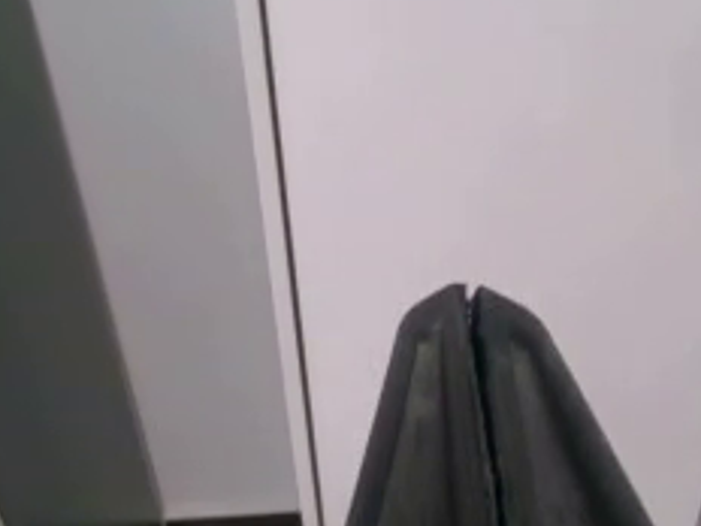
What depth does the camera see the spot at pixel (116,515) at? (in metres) Close to 0.626 metres.
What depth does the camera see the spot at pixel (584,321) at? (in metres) 0.400 metres or so.
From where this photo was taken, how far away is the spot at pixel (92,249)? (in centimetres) The camera is 62.0 centimetres from the spot at pixel (92,249).
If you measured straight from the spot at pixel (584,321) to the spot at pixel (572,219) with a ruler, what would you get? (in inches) Around 2.0 inches, point to point.
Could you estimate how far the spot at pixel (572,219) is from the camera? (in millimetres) I'd estimate 372 millimetres.
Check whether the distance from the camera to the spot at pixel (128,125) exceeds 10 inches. Yep.
